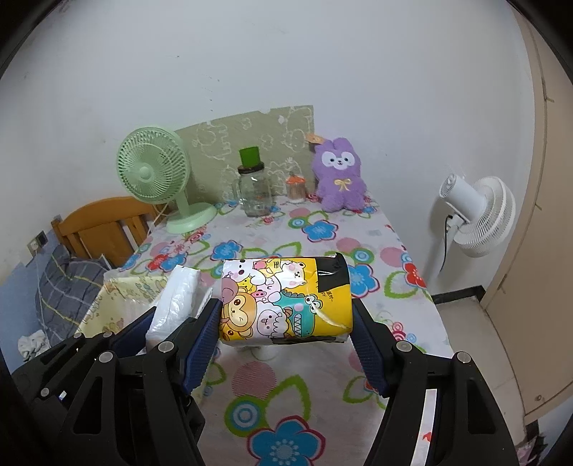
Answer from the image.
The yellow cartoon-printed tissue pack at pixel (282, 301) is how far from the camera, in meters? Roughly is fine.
0.11

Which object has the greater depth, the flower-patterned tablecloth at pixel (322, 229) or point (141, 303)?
flower-patterned tablecloth at pixel (322, 229)

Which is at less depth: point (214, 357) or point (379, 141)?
point (214, 357)

